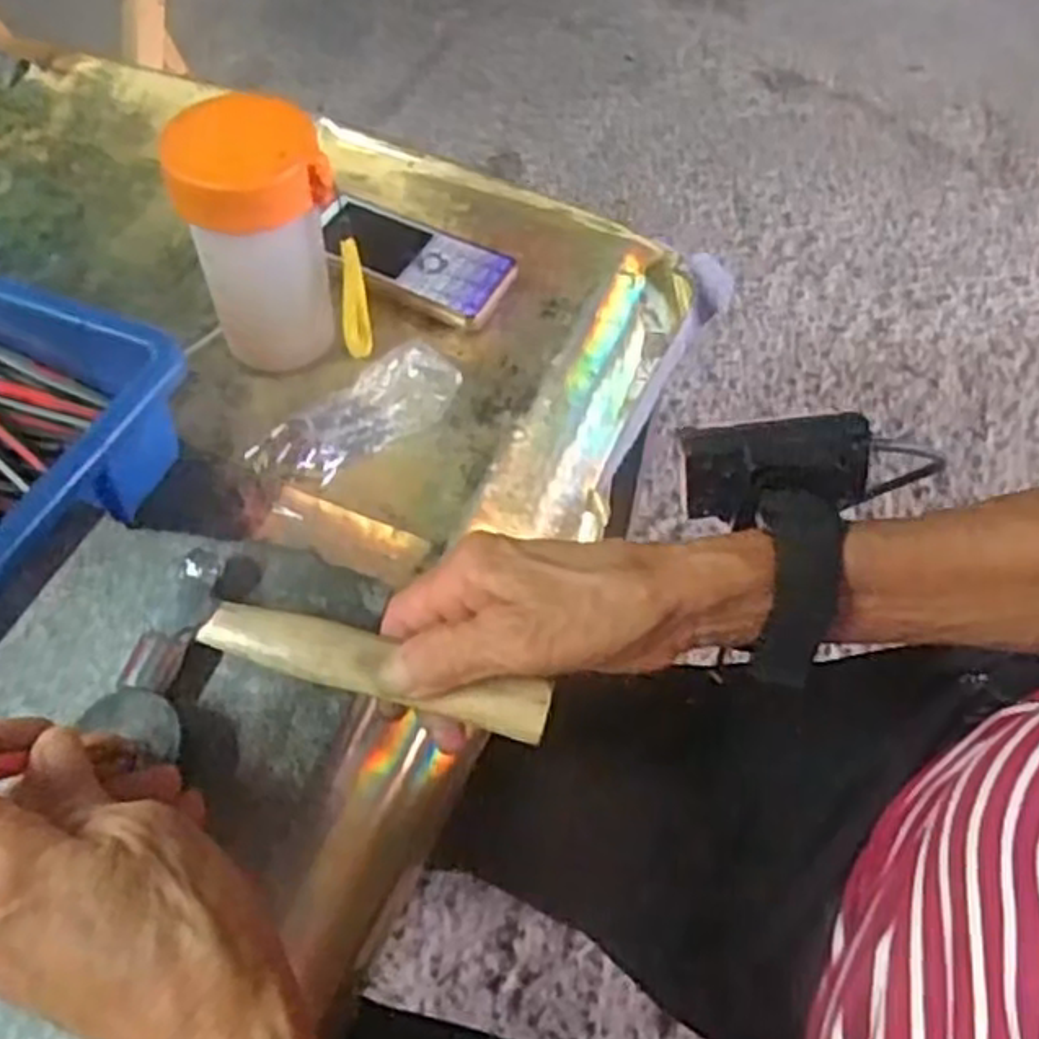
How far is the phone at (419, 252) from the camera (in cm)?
57.2
